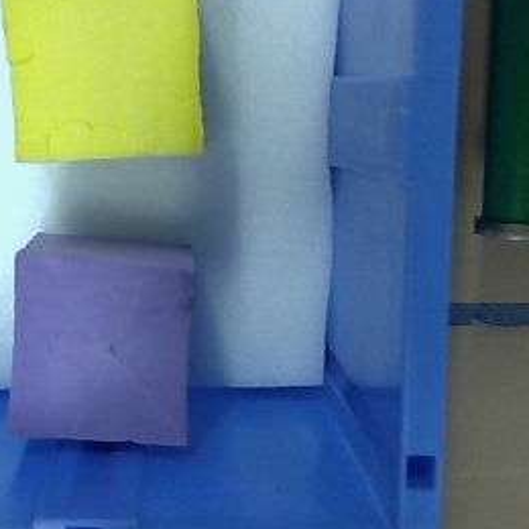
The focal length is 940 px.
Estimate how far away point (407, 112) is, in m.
0.251
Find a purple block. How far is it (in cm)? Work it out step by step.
Location: (102, 308)
Endpoints: (15, 334), (187, 343)
Apparent size = √((187 - 15)² + (343 - 334)²) = 172 px
Physical size ≈ 5.6 cm
Depth = focal length × physical size / apparent size = 940 × 5.6 / 172 = 30.6 cm
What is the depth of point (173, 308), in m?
0.304
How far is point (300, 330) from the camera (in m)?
0.363
